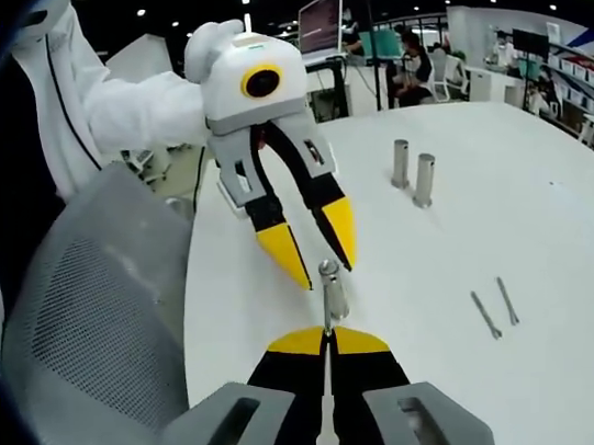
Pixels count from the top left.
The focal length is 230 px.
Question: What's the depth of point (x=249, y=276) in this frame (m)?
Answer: Around 0.237 m

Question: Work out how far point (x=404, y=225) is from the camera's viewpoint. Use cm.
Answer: Around 24.1 cm

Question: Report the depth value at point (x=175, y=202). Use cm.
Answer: Around 87.9 cm

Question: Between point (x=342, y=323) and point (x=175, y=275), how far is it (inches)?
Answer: Around 8.4 in

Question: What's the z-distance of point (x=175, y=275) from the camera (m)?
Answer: Around 0.265 m

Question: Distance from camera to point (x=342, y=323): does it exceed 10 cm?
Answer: Yes

